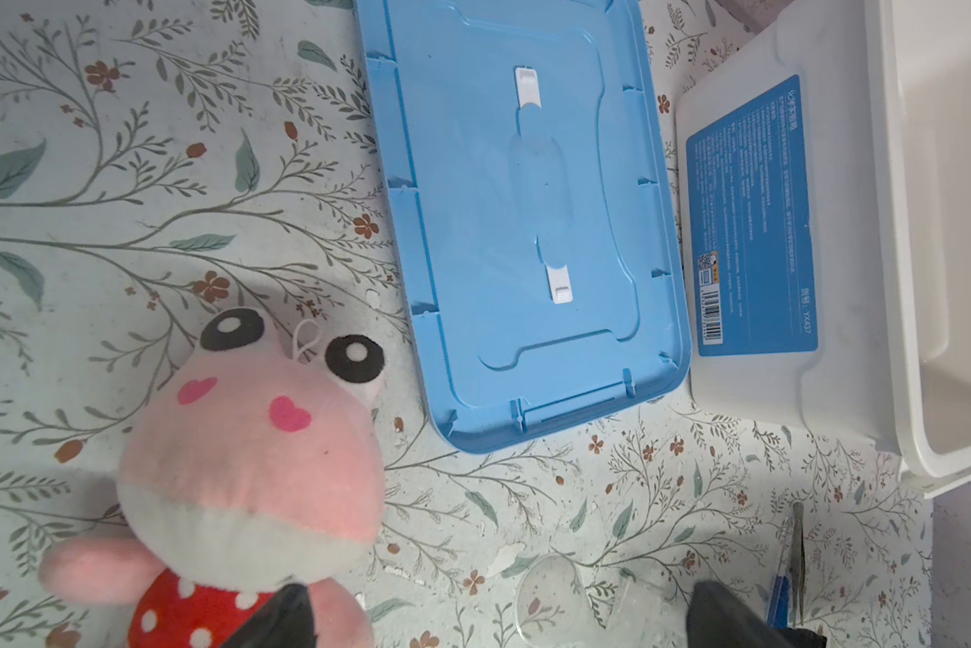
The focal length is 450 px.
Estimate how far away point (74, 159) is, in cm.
21.9
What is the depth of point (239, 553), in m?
0.179
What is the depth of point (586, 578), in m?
0.351
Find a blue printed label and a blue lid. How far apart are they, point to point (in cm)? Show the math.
Blue printed label: at (751, 241), depth ≈ 35.1 cm
Blue lid: at (503, 38), depth ≈ 33.2 cm
Gap in the image plane ≈ 23.5 cm
Depth gap = 35.1 - 33.2 = 1.9 cm
Straight-line distance = √(gap in the image plane² + depth gap²) = √(23.5² + 1.9²) = 23.6 cm
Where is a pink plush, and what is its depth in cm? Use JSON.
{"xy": [250, 473], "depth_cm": 17.4}
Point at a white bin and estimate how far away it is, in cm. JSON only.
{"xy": [905, 331], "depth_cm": 25.6}
